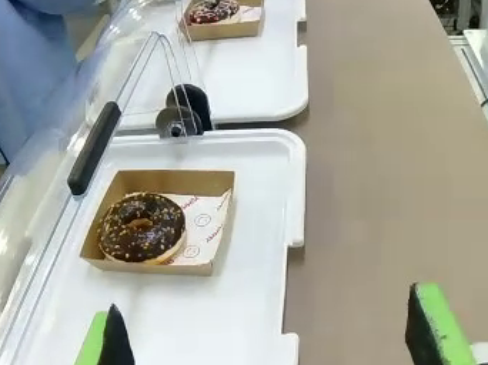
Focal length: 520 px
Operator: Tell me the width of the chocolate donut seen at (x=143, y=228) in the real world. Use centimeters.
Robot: 8.8
